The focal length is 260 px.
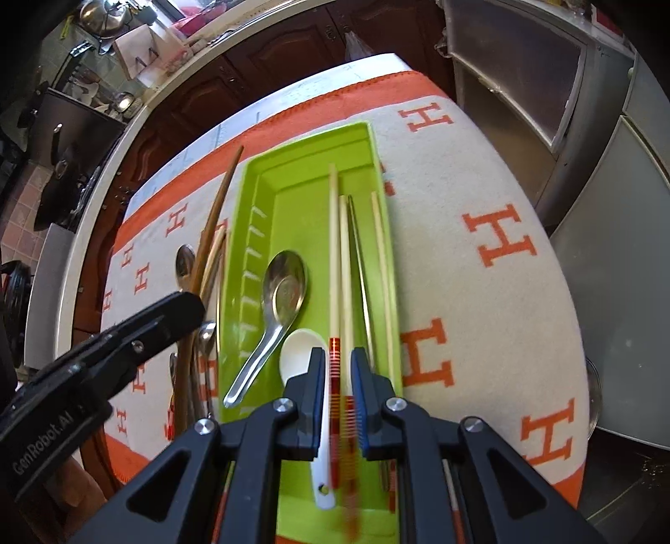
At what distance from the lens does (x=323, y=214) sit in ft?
0.70

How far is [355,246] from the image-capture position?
191 millimetres

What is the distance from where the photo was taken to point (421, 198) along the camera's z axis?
188 mm

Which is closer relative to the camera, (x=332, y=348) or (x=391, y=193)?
(x=332, y=348)

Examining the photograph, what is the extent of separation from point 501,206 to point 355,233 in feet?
0.39

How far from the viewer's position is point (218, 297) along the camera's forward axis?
234mm

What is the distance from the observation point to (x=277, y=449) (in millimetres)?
67

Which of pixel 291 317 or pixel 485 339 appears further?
pixel 291 317

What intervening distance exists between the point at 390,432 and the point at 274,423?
0.123 ft

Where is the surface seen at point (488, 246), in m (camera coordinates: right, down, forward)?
(0.110, -0.030, 0.159)

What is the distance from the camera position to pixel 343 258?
0.18 metres

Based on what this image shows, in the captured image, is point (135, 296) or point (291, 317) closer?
point (291, 317)

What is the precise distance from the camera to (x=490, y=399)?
0.13 m

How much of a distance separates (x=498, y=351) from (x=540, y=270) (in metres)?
0.07

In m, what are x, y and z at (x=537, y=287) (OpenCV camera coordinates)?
(0.140, -0.001, 0.138)

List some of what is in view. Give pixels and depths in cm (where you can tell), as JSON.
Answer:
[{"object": "thin metal chopstick", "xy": [357, 250], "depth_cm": 18.9}, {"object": "white spoon", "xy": [300, 351], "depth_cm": 17.5}, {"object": "metal spoon", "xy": [284, 285], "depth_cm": 19.6}, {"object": "tray", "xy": [302, 201], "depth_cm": 22.7}, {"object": "pale chopstick", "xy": [380, 250]}]

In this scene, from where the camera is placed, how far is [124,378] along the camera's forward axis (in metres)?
0.07

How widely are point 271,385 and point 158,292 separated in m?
0.22
